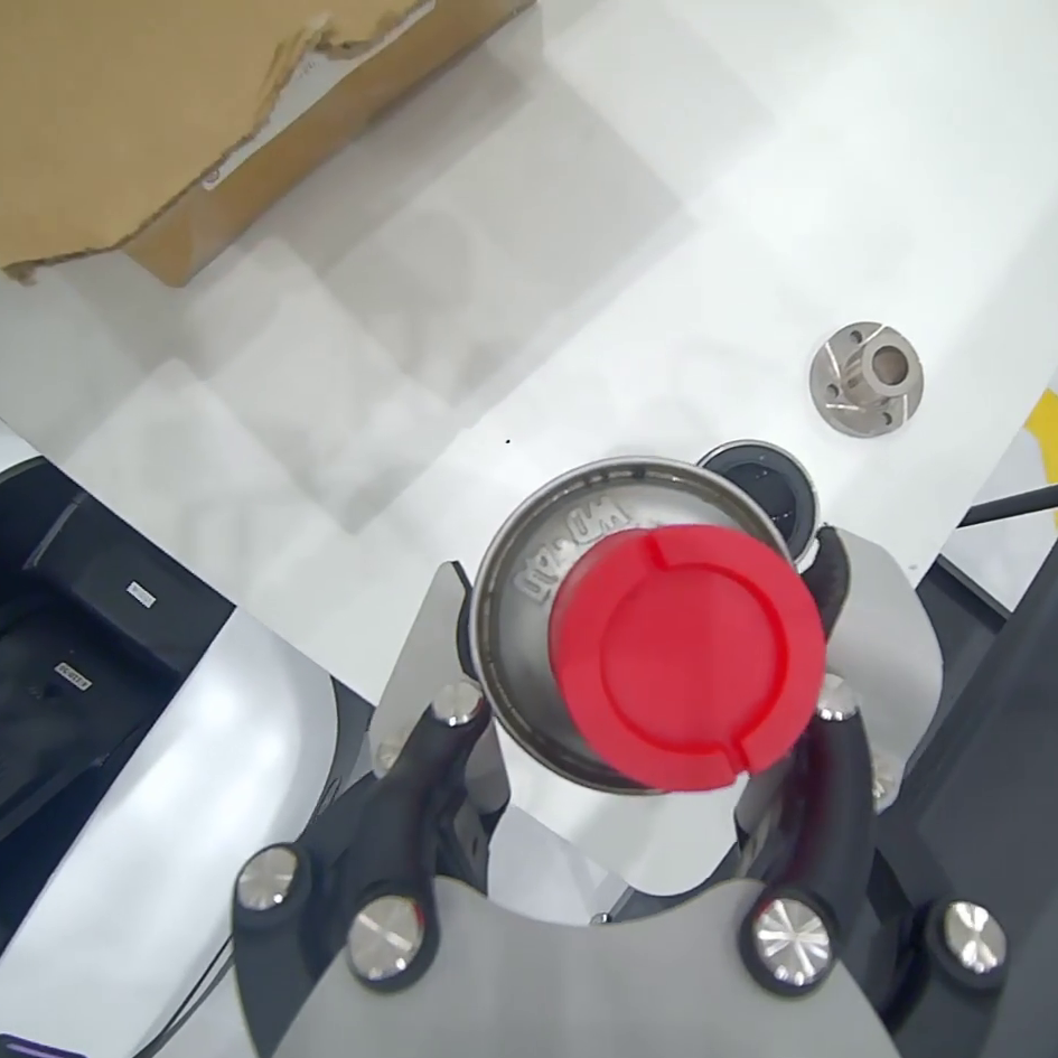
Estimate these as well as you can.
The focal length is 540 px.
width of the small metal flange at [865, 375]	5.1 cm.
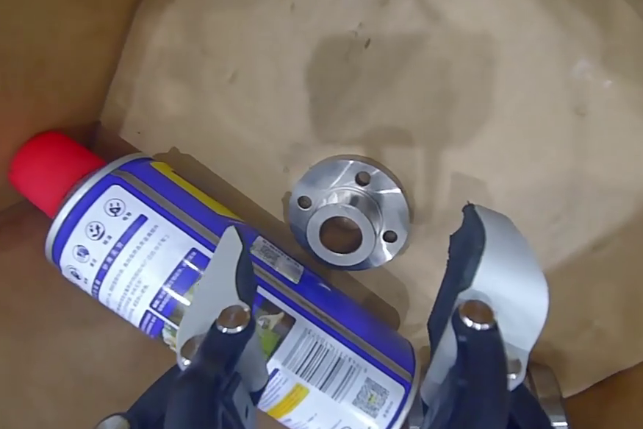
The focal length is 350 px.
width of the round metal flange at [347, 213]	5.0 cm.
